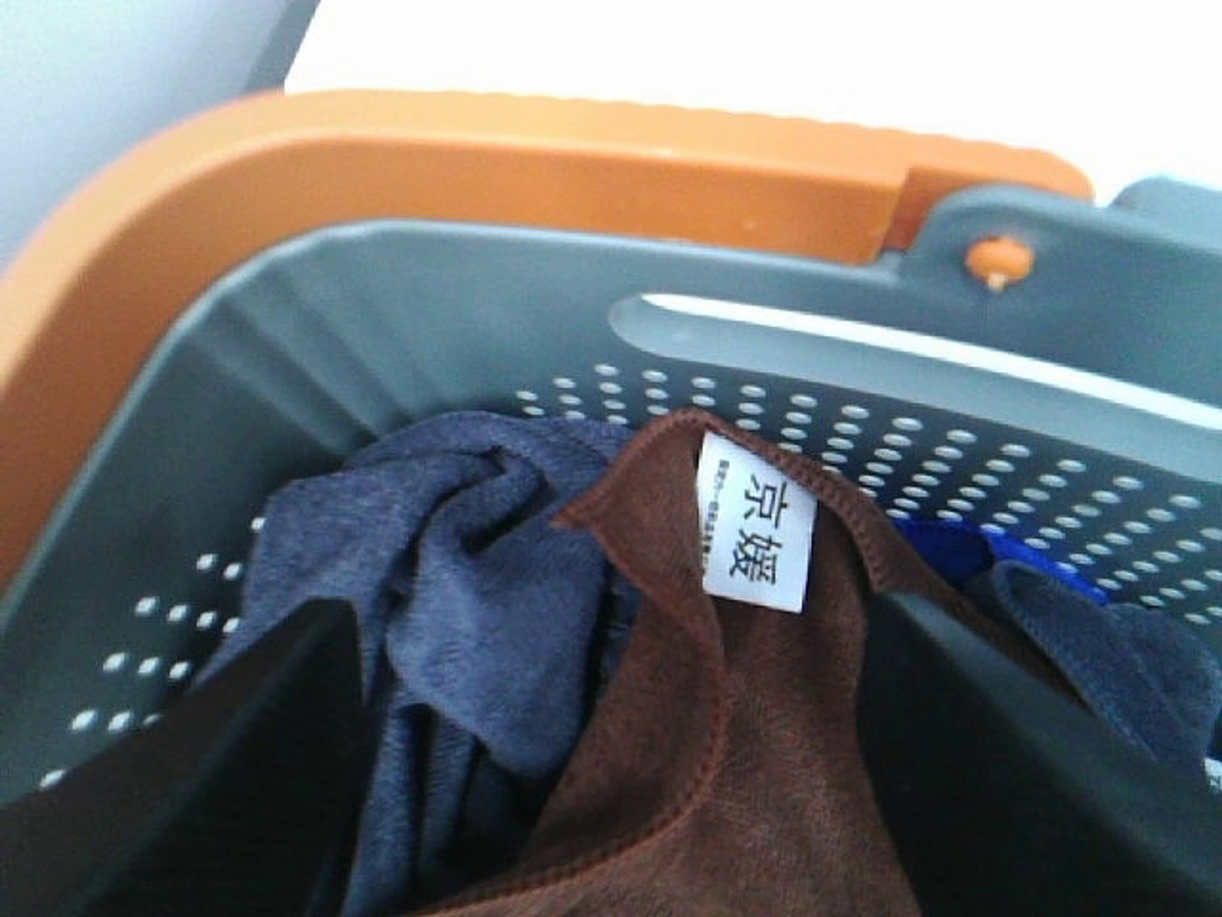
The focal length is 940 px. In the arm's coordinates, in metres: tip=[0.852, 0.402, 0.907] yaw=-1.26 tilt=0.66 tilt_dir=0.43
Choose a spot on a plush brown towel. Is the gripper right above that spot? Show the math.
Plush brown towel: pixel (764, 736)
Spot straight below the gripper: (633, 679)
Offset right in the picture ≈ 0.027 m
Offset up in the picture ≈ -0.011 m
Picture right, in the arm's axes = (cos(yaw), sin(yaw)) = (cos(-1.26), sin(-1.26)) = (0.306, -0.952)
Picture up, in the arm's axes = (-sin(yaw), cos(yaw)) = (0.952, 0.306)
Move = offset right × picture right + offset up × picture up = 0.027 × (0.306, -0.952) + (-0.011) × (0.952, 0.306) = (-0.002, -0.029) m
New position = tip + move = (0.852, 0.402) + (-0.002, -0.029) = (0.850, 0.373) m
Length of the move = √((-0.002)² + (-0.029)²) = 0.029 m
Lined up (within 0.02 m)? 0.029 ≥ 0.02, so no
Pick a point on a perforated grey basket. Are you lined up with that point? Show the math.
Perforated grey basket: pixel (440, 325)
Spot straight below the gripper: (633, 679)
Offset right in the picture ≈ -0.036 m
Offset up in the picture ≈ 0.066 m
Picture right, in the arm's axes = (cos(yaw), sin(yaw)) = (cos(-1.26), sin(-1.26)) = (0.306, -0.952)
Picture up, in the arm's axes = (-sin(yaw), cos(yaw)) = (0.952, 0.306)
Move = offset right × picture right + offset up × picture up = -0.036 × (0.306, -0.952) + 0.066 × (0.952, 0.306) = (0.052, 0.054) m
New position = tip + move = (0.852, 0.402) + (0.052, 0.054) = (0.904, 0.456) m
Length of the move = √(0.052² + 0.054²) = 0.075 m
Lined up (within 0.02 m)? 0.075 ≥ 0.02, so no
